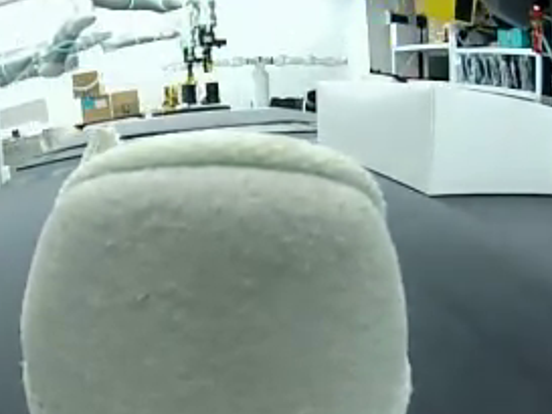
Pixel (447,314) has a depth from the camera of 24.4 centimeters.
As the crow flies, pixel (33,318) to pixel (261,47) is 489.8 centimeters.
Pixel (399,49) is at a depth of 474.8 centimeters.
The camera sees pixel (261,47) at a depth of 459.1 centimeters.
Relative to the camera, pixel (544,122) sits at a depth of 54.6 centimeters.
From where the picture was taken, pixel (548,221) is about 45.7 centimeters away.
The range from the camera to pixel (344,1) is 468.2 centimeters.
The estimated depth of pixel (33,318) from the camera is 5.5 centimeters.
